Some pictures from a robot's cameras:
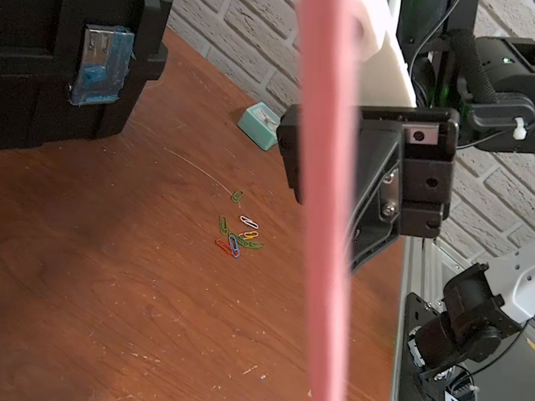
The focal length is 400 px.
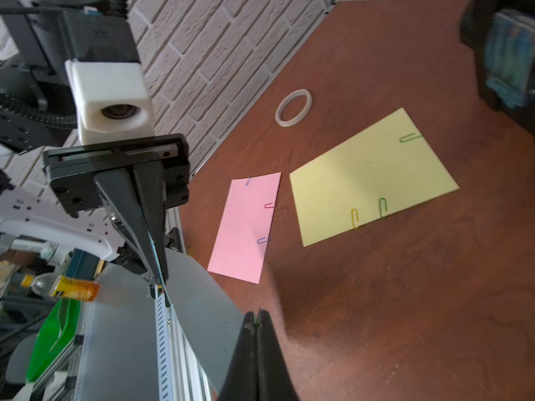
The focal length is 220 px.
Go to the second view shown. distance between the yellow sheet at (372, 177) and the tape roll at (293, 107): 27.3 centimetres.
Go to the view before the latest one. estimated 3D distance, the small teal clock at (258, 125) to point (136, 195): 23.9 centimetres.
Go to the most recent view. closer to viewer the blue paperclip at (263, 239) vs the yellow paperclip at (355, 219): The yellow paperclip.
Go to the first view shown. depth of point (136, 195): 44.9 centimetres.
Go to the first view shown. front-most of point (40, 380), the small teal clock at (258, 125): Point (40, 380).
